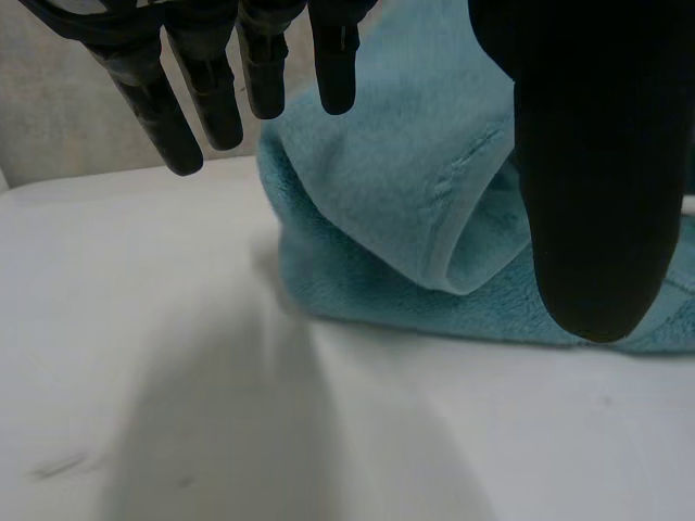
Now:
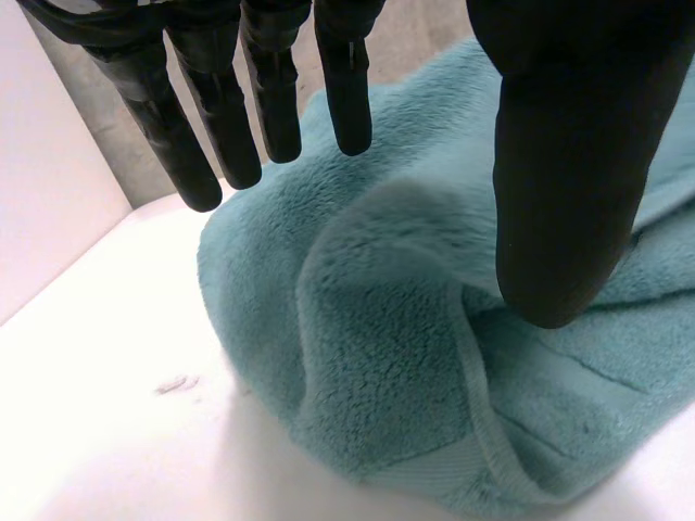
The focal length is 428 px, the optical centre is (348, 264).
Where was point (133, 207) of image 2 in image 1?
[10, 186]
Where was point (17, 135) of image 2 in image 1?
out of view
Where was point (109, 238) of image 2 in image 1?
out of view
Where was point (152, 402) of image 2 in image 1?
[27, 490]
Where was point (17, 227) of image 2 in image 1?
out of view
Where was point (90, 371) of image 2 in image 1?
out of view
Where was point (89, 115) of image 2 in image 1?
out of view
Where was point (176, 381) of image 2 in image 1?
[69, 457]
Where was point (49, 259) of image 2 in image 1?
out of view
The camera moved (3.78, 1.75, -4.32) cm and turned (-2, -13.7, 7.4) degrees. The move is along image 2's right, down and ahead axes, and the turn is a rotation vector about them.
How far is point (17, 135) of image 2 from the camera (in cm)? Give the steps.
In image 1: out of view, so can't triangulate
Depth by eye ≈ 53.6 cm
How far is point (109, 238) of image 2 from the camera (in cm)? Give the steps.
In image 1: out of view, so can't triangulate
Depth by eye ≈ 61.6 cm
